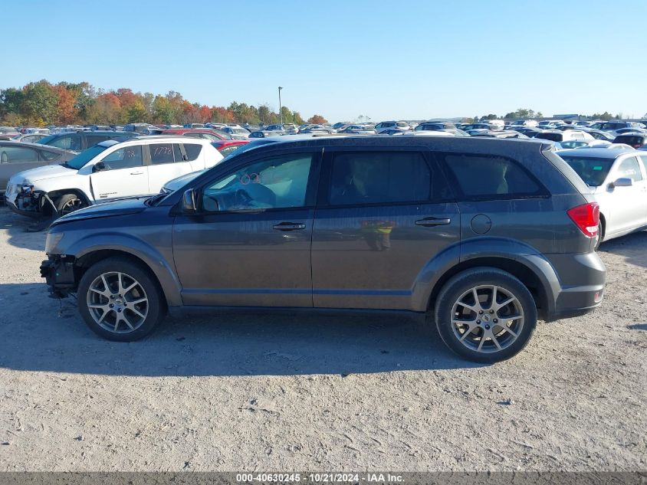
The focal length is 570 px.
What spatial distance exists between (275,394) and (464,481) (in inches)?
61.2

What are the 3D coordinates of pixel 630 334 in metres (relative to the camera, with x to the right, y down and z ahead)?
(2.88, 0.86, 5.39)

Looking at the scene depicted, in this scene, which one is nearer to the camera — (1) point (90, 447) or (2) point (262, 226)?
(1) point (90, 447)

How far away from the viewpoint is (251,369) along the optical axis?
465cm

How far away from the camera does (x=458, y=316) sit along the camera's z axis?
4773 mm

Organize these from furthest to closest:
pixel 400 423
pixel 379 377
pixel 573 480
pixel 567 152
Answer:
pixel 567 152, pixel 379 377, pixel 400 423, pixel 573 480

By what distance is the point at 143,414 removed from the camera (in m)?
3.97

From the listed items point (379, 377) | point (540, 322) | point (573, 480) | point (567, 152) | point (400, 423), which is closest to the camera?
point (573, 480)

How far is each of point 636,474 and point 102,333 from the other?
4281 millimetres

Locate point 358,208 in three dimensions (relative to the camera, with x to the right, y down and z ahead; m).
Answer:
(0.29, -0.28, 4.83)

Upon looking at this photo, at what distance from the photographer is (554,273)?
15.2 feet

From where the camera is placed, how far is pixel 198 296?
511 cm

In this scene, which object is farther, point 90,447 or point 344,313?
point 344,313

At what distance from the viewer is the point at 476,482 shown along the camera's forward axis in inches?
127

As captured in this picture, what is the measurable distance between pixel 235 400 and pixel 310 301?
3.75 ft

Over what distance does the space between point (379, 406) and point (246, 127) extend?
58.6 m

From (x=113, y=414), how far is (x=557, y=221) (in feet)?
12.0

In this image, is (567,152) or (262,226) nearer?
(262,226)

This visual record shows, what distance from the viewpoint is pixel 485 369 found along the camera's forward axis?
4.64 m

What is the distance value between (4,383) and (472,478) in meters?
3.53

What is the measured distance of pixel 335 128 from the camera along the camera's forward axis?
168ft

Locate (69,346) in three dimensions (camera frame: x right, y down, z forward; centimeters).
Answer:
(-227, 93, 513)

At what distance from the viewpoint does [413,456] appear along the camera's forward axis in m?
3.45
